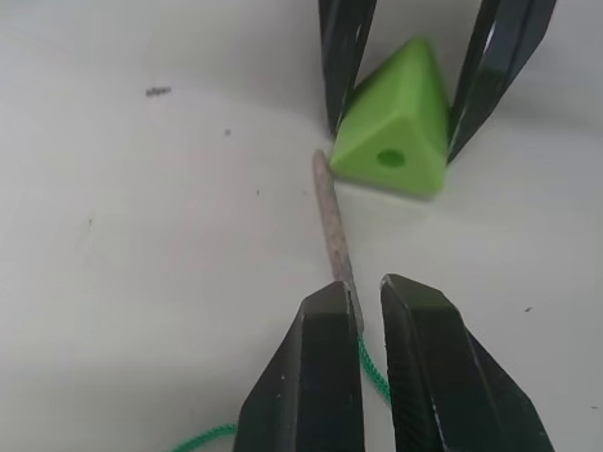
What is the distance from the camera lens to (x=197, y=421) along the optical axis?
113mm

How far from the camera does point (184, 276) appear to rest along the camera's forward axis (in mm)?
128

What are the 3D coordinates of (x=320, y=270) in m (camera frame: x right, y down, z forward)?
(0.005, 0.012, 0.131)

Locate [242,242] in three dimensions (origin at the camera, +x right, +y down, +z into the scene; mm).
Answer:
(-15, 4, 133)

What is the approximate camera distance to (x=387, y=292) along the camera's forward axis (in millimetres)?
91

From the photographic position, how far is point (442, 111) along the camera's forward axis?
137mm

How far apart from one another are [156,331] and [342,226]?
0.177ft

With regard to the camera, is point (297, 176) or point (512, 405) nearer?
point (512, 405)

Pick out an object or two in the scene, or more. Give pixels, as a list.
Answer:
- lace (334, 233)

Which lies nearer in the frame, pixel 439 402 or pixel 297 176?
pixel 439 402

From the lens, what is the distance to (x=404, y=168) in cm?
13.0

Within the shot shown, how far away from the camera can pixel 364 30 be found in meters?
0.13

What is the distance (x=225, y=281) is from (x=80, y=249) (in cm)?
3.8

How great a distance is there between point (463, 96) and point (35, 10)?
139 millimetres

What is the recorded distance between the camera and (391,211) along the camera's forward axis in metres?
0.14

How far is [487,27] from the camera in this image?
0.13 meters

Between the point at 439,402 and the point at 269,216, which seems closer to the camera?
the point at 439,402

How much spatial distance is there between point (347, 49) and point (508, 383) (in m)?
0.09
